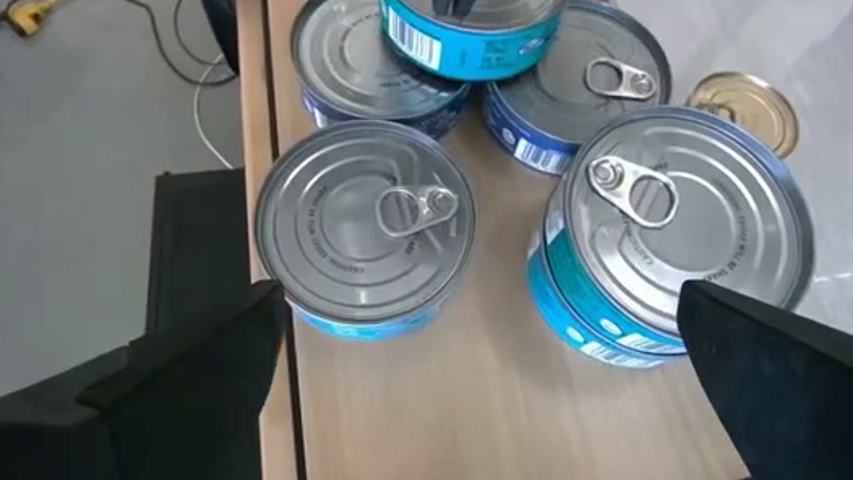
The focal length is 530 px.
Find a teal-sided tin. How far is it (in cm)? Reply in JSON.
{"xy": [677, 205], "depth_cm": 17.7}
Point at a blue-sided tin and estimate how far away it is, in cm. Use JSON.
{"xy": [362, 83], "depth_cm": 22.6}
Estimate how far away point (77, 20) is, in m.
1.431
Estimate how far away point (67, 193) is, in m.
1.225
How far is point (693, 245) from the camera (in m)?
0.173
